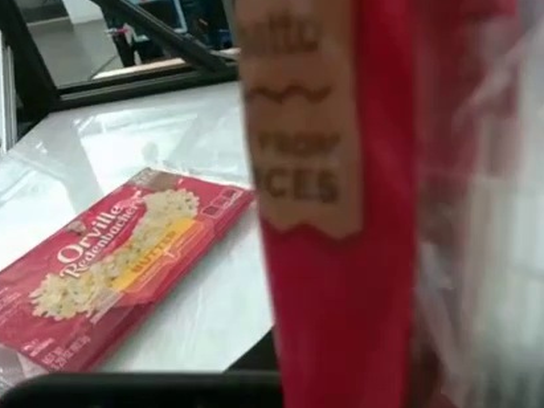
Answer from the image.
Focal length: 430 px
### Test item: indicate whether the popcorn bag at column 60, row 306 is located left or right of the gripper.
left

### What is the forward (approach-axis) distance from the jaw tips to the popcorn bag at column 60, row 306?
approximately 90 mm

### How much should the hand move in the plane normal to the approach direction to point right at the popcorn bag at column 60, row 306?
left 136 mm and down 67 mm

